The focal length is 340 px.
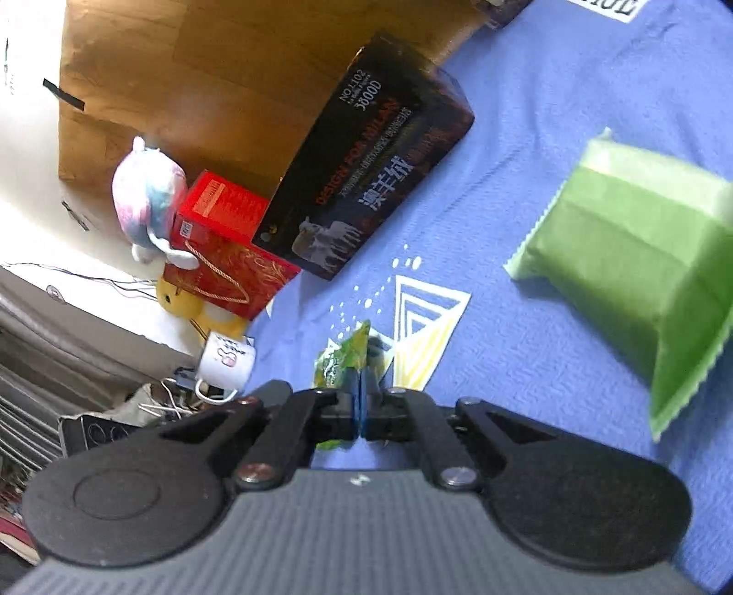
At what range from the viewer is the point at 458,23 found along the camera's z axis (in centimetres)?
27.5

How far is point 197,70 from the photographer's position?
343mm

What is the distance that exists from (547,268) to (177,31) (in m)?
0.475

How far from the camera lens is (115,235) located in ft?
2.119

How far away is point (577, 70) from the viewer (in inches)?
4.26

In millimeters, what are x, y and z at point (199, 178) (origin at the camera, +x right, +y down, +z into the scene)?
(-235, -171, 447)

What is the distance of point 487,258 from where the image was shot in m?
0.134

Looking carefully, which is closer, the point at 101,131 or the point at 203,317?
the point at 101,131

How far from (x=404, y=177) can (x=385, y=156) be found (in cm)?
2.2

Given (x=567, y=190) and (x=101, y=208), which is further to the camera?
(x=101, y=208)

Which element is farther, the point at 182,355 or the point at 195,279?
the point at 182,355

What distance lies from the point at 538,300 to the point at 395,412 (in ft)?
0.197

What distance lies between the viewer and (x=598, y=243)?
6.8 cm

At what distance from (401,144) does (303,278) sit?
0.217 m

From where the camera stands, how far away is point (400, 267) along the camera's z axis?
0.658 ft

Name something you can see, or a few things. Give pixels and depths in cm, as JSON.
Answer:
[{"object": "flat light-green sealed pouch", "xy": [641, 270], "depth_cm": 5.4}]

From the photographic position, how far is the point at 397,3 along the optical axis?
0.889 feet

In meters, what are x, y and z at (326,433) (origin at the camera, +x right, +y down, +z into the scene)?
(-0.009, 0.040, 0.092)
